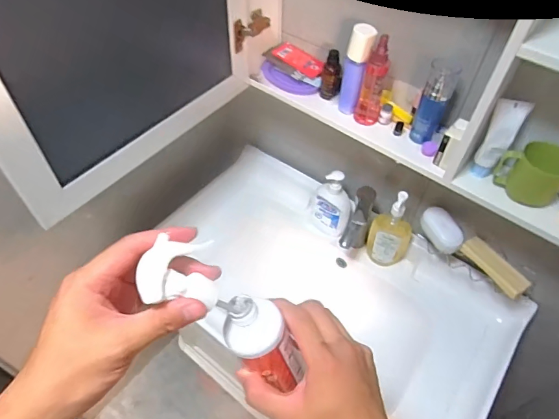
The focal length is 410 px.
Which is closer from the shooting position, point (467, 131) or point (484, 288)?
point (467, 131)

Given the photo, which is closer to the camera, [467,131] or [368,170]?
[467,131]

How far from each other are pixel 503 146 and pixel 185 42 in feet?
1.95

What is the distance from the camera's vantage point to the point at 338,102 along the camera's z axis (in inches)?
32.73

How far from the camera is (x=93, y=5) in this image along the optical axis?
0.65 m

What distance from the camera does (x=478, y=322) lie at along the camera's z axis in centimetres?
93.5

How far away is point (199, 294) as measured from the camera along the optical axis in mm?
313

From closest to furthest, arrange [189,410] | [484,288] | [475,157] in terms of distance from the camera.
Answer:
[475,157] → [484,288] → [189,410]

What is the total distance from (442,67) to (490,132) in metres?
0.13

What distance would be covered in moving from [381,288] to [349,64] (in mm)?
580

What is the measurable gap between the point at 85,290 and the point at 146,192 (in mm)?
911

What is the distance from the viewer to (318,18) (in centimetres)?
88.0

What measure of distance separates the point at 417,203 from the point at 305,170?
1.098 ft

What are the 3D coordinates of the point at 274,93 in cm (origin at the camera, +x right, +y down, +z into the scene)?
(-1.1, -25.7, 89.8)

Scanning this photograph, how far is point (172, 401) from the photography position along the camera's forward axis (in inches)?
65.59

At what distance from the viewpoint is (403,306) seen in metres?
1.02

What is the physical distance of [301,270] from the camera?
1.12m

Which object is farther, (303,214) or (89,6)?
(303,214)

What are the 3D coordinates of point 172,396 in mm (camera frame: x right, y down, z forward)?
(-440, 767, 1671)

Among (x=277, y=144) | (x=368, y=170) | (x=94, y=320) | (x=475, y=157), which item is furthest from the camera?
(x=277, y=144)

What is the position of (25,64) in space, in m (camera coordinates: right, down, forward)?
(-0.378, -0.216, 0.607)

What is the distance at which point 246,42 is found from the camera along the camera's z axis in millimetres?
843

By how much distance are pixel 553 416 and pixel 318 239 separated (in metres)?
0.73
